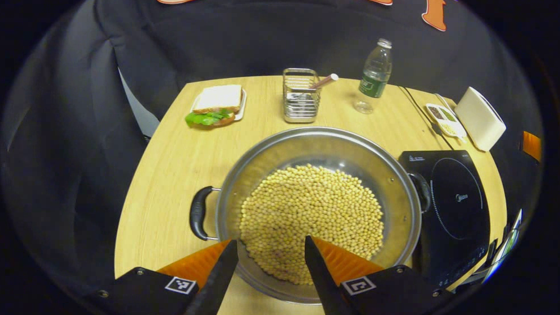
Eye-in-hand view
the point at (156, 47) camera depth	431 mm.
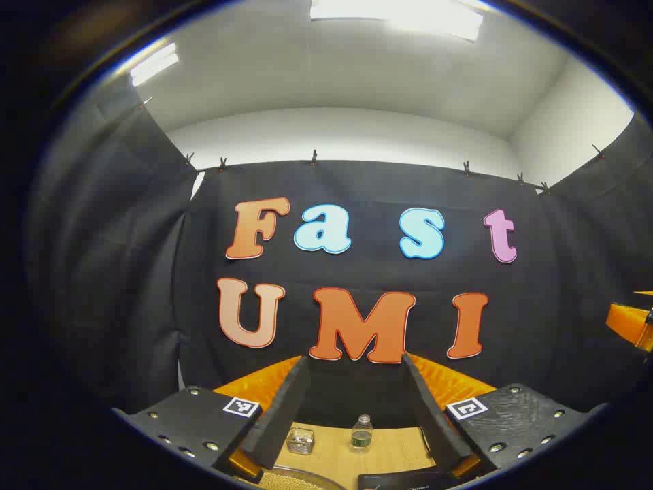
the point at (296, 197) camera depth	753 mm.
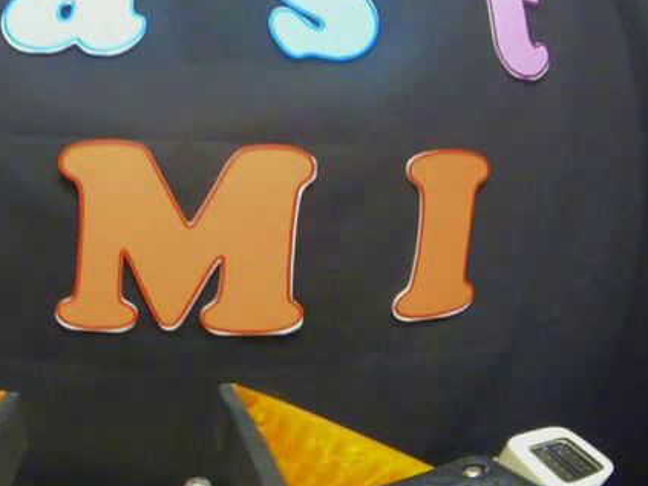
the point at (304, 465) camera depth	120 mm.
